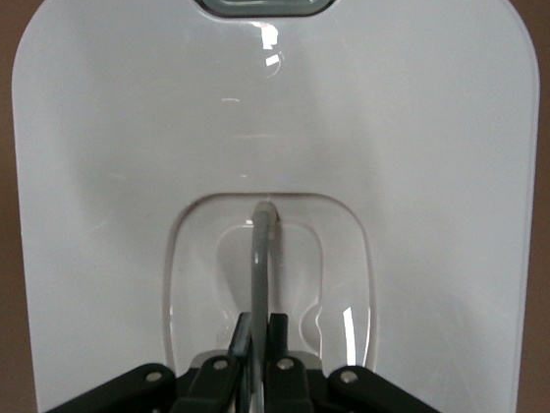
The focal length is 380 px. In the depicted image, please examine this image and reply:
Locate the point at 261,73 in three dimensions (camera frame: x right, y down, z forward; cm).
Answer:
(-0.5, -5.5, 15.7)

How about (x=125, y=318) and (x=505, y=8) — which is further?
(x=125, y=318)

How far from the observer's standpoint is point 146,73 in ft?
0.53

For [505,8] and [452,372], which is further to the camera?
[452,372]

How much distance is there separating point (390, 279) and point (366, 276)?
1.0 cm

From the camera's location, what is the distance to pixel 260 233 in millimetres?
157

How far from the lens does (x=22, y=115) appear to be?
0.17 metres

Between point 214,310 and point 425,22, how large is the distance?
0.501 ft

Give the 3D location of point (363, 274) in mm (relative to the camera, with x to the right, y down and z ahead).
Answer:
(40, 30, 168)

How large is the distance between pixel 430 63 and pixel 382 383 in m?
0.12

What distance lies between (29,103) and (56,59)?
0.02 meters

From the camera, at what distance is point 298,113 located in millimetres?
159

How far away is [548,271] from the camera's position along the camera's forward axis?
1.116 ft

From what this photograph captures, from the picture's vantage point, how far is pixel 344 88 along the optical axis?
0.16 meters

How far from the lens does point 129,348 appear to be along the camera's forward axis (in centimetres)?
18.3

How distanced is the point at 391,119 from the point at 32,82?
0.507ft

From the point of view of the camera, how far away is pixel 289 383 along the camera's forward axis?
10.7cm

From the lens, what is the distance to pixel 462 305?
0.16 m

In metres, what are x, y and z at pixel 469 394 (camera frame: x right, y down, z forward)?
(0.089, 0.086, 0.171)

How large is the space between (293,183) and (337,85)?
4.5cm
